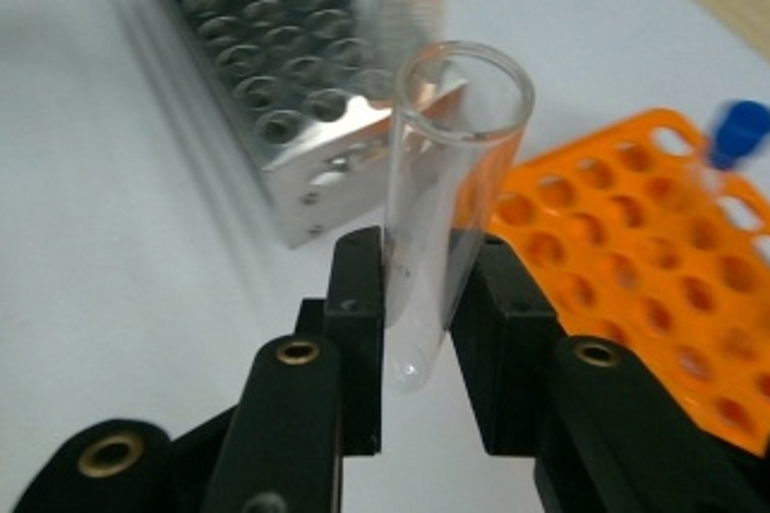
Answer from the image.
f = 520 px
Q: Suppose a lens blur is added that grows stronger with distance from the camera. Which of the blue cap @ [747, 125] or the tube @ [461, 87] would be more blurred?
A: The blue cap
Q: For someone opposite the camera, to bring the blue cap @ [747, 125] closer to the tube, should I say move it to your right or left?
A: Right
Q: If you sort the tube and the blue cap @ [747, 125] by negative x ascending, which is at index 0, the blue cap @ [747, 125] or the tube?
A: The blue cap
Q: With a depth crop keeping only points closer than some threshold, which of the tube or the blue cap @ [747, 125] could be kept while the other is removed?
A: The tube
